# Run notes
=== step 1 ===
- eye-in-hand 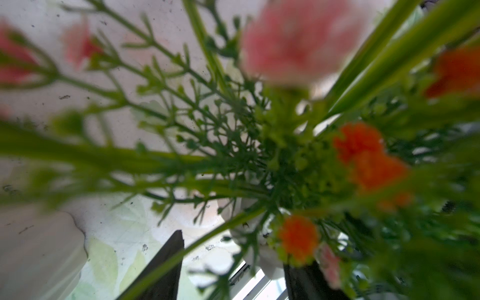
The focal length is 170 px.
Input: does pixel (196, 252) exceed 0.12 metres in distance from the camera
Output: yes
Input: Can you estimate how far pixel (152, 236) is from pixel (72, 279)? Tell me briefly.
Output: Estimated: 0.060 metres.
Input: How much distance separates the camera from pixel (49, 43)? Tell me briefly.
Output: Its depth is about 0.138 metres.
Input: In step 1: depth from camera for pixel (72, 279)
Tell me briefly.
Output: I'd estimate 0.132 metres.
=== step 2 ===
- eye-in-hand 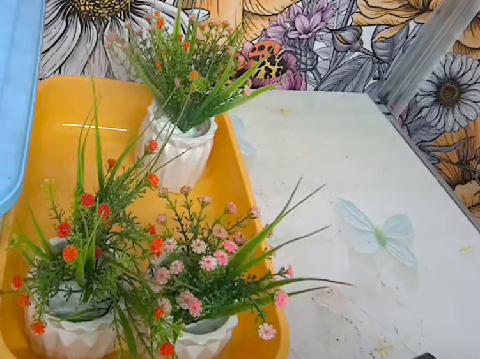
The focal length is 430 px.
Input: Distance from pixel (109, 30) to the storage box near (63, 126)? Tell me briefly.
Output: Best guess: 0.171 metres.
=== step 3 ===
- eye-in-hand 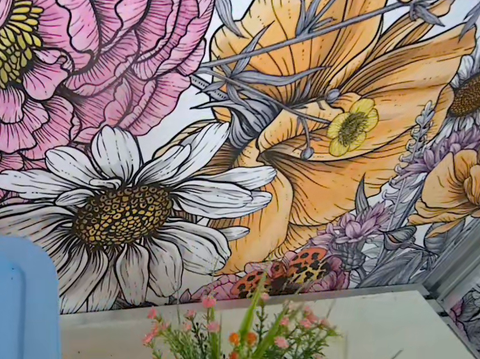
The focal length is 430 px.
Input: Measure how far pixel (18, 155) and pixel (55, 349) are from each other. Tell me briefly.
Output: Approximately 0.168 metres.
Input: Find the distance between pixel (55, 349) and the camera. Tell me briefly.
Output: Looks like 0.245 metres.
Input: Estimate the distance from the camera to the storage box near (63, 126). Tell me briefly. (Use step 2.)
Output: 0.521 metres from the camera.
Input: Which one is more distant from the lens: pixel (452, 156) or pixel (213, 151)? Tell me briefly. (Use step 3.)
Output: It would be pixel (452, 156).
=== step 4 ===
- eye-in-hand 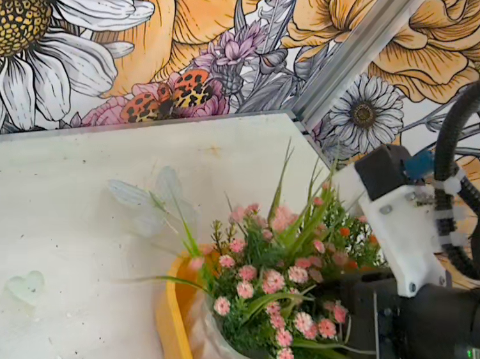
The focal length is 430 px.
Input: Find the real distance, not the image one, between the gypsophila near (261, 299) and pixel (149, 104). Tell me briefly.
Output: Somewhere around 0.362 metres.
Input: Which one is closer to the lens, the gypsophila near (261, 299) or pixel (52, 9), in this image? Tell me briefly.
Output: Going with the gypsophila near (261, 299).
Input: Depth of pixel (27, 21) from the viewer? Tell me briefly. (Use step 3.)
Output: I'd estimate 0.280 metres.
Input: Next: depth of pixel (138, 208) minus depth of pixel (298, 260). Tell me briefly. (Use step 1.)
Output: 0.089 metres behind.
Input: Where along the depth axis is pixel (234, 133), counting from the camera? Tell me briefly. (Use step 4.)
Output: Approximately 0.686 metres.
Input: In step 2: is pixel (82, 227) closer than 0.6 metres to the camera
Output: yes
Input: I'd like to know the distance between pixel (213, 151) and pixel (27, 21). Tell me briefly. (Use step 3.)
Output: Somewhere around 0.209 metres.
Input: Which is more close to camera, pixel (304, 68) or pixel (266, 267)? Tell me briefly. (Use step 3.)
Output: Pixel (304, 68), I think.
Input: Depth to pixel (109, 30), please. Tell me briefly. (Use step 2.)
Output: 0.608 metres from the camera.
